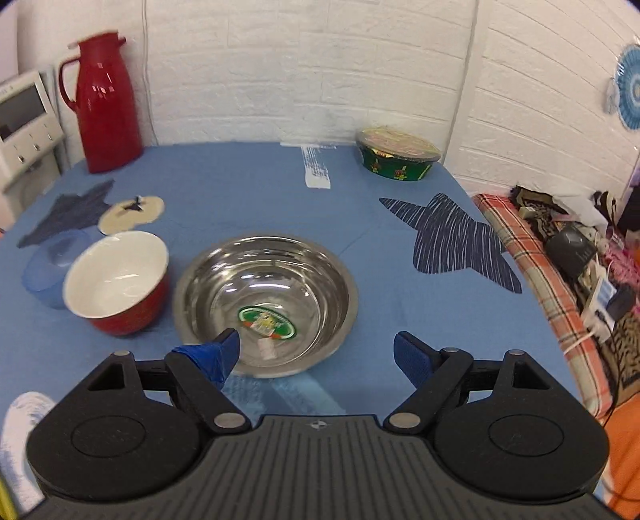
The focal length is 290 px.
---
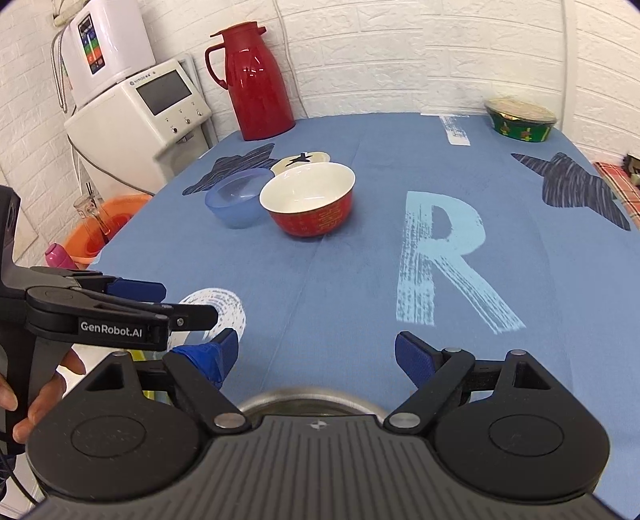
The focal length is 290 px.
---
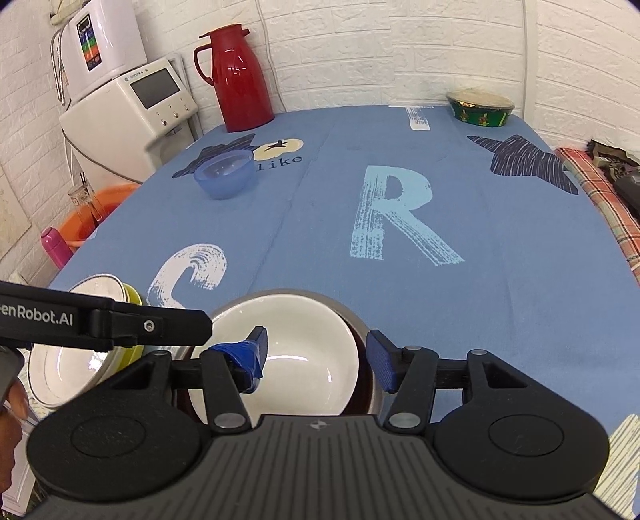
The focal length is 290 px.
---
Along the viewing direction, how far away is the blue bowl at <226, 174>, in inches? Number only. 15.7
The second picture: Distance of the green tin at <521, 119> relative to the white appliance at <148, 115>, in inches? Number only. 31.7
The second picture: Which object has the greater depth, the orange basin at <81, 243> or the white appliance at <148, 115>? orange basin
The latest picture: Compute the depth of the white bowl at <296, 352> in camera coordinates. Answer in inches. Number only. 8.2
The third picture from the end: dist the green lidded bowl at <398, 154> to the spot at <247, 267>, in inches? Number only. 13.1
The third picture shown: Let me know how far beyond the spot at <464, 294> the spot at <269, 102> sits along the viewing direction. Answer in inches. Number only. 18.4
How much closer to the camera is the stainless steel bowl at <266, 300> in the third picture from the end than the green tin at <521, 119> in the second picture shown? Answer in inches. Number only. 6.1
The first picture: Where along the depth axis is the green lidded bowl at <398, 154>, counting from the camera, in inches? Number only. 18.1
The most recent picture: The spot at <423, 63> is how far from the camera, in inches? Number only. 23.1
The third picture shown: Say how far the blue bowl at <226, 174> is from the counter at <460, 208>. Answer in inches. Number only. 12.4
